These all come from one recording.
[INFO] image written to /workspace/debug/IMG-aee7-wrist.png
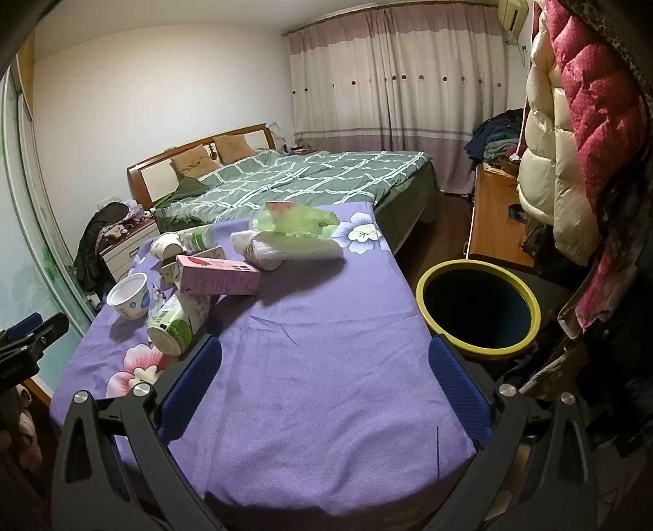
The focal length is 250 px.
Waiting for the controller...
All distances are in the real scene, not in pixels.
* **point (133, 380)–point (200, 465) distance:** 16.8 centimeters
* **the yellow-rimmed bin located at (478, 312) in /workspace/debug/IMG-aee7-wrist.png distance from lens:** 45.9 centimeters
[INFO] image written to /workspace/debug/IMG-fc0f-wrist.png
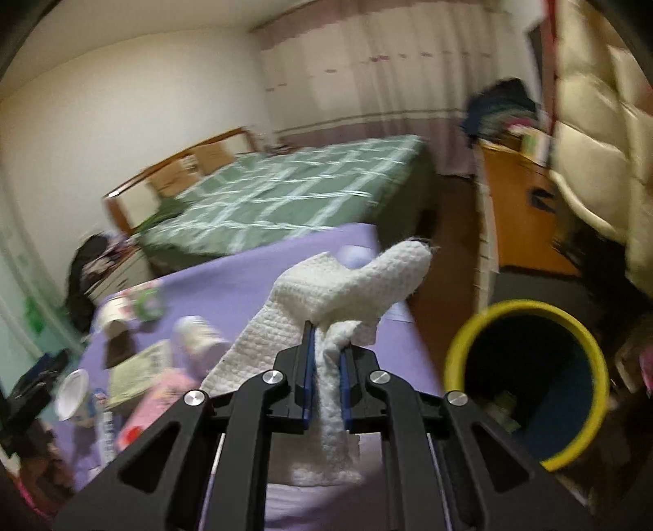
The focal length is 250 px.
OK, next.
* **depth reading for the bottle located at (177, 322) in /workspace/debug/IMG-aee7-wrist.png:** 26.8 centimeters
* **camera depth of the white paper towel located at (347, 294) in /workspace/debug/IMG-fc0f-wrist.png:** 10.7 centimeters
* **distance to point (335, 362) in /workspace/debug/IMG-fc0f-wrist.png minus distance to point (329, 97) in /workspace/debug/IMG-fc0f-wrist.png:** -249.3 centimeters
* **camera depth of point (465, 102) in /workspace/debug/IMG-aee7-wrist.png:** 202.6 centimeters
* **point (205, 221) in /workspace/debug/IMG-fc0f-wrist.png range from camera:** 125.8 centimeters
